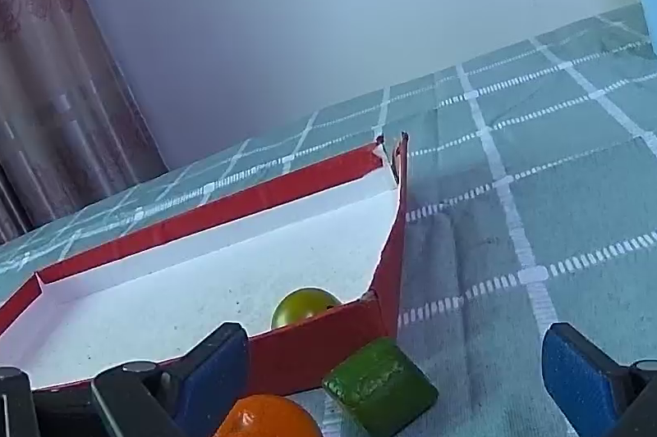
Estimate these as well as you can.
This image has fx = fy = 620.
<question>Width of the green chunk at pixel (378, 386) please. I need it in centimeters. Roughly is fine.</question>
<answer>approx. 3 centimeters</answer>
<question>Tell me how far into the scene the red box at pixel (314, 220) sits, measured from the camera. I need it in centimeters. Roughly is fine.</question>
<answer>approx. 41 centimeters</answer>
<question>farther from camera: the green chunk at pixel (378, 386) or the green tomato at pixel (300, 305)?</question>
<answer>the green tomato</answer>
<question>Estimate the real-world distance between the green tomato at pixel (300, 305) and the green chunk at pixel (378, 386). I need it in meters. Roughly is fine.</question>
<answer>approx. 0.06 meters</answer>
